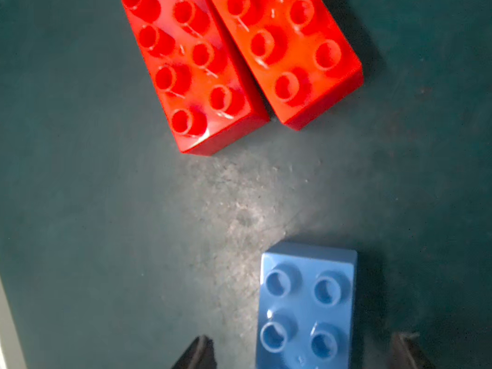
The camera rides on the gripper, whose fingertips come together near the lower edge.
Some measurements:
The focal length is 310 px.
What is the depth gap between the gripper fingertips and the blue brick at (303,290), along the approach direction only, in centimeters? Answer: 1.3 cm or so.
